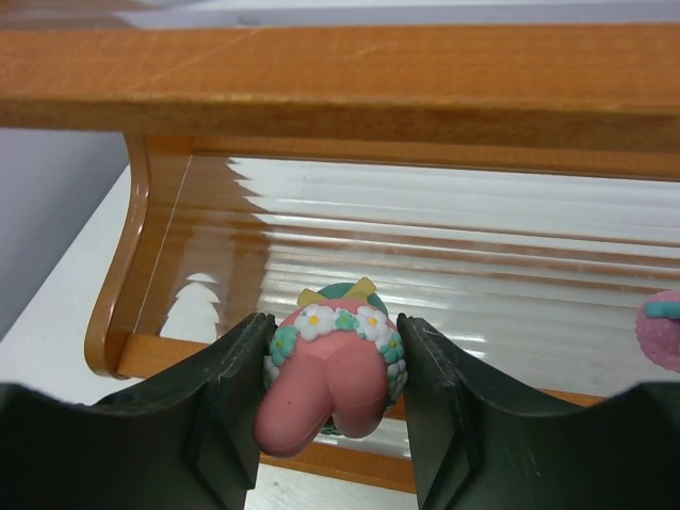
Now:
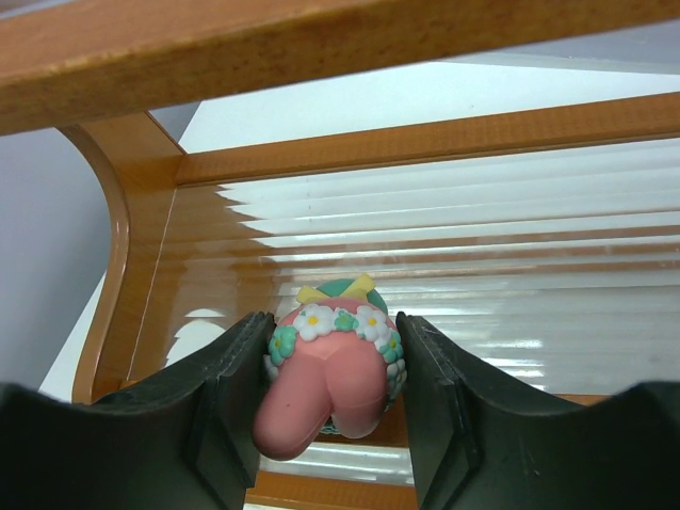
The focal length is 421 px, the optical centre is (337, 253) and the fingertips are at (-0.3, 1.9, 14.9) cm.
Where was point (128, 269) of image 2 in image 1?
[144, 229]
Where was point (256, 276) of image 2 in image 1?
[252, 249]
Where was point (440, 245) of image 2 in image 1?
[438, 245]
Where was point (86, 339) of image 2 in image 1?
[101, 290]
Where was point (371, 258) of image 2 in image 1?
[371, 247]
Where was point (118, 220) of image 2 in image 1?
[139, 182]
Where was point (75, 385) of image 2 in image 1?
[88, 331]
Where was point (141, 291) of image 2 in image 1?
[152, 251]
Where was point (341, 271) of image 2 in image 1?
[341, 255]
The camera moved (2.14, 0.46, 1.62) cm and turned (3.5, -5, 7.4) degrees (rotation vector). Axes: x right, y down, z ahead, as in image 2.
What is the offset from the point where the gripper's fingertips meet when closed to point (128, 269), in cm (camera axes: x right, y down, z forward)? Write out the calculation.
Match in image 1: (144, 229)
Lens distortion: small
With the camera's turn undone = (144, 229) rotated by (-3.5, 5, -7.4) degrees = (187, 277)
Parallax in x = 187 - 128 = 59 px
Pixels from centre = 187 - 337 = -150 px
Depth = (focal length * move right - pixels from centre * move ahead) / parallax = (421 * 2.14 - (-150) * 1.62) / 59 = (900.94 - (-243)) / 59 = 1143.94 / 59 = 19.4 cm
Right of the camera = (x - centre x) * depth / focal length = (128 - 337) * 19.4 / 421 = -9.6 cm
Down from the camera = (y - centre y) * depth / focal length = (269 - 253) * 19.4 / 421 = 0.7 cm
From the fingertips = (right, down, depth) - fingertips = (-9.6, 0.7, 19.4) - (-0.3, 1.9, 14.9) = (-9.3, -1.2, 4.5) cm
Between the fingers? no
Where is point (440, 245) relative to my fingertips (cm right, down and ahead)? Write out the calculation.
Match in image 1: (438, 245)
Lens distortion: small
With the camera's turn undone = (438, 245) rotated by (-3.5, 5, -7.4) degrees = (477, 255)
Parallax in x = 477 - 440 = 37 px
Pixels from centre = 477 - 337 = 140 px
Depth = (focal length * move right - pixels from centre * move ahead) / parallax = (421 * 2.14 - 140 * 1.62) / 37 = (900.94 - 226.8) / 37 = 674.14 / 37 = 18.2 cm
Right of the camera = (x - centre x) * depth / focal length = (440 - 337) * 18.2 / 421 = 4.5 cm
Down from the camera = (y - centre y) * depth / focal length = (245 - 253) * 18.2 / 421 = -0.3 cm
From the fingertips = (right, down, depth) - fingertips = (4.5, -0.3, 18.2) - (-0.3, 1.9, 14.9) = (4.8, -2.2, 3.3) cm
Between the fingers? no
